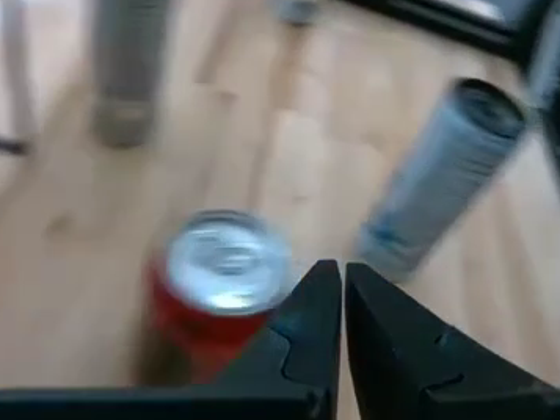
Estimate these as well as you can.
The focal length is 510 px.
What's the camera's distance to the surface at 374,38? Tell me briefly.
Answer: 64 cm.
I'd like the distance from the camera to the surface at 452,28. Tell me briefly.
Answer: 70 cm or so.
Does the surface at 400,201 appear closer to the camera than the surface at 424,83 in this picture?
Answer: Yes
how far away is the surface at 145,168 from the camera in this shot
Tell me briefly.
Answer: Depth: 40 cm.
The surface at 391,22 and the surface at 469,118: which of them is farther from the lens? Answer in a sentence.
Answer: I think the surface at 391,22.
Distance between the surface at 424,83 and the surface at 452,28 please
Answer in a sentence.
Answer: The distance is about 16 cm.
